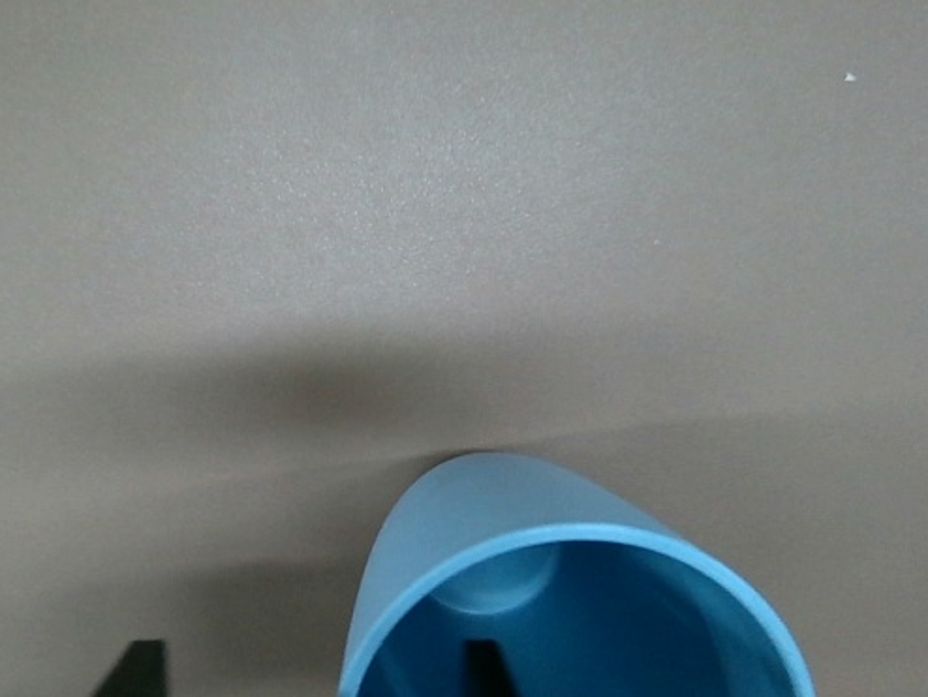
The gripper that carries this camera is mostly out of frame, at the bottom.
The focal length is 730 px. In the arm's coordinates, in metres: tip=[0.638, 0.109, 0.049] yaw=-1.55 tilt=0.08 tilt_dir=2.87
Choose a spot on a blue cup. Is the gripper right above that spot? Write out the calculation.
Blue cup: at (579, 652)
Going straight down, the gripper lands at: (330, 566)
Gap right in the picture ~ 0.070 m
Gap up in the picture ~ -0.014 m
Picture right, in the arm's axes = (cos(yaw), sin(yaw)) = (cos(-1.55), sin(-1.55)) = (0.021, -1.000)
Picture up, in the arm's axes = (-sin(yaw), cos(yaw)) = (1.000, 0.021)
Move = gap right * picture right + gap up * picture up = 0.070 * (0.021, -1.000) + (-0.014) * (1.000, 0.021) = (-0.013, -0.070) m
Goal = tip + move = (0.638, 0.109) + (-0.013, -0.070) = (0.625, 0.039) m
Distance to move = sqrt((-0.013)**2 + (-0.070)**2) = 0.071 m
Lined up (within 0.02 m)? 0.071 >= 0.02, so no
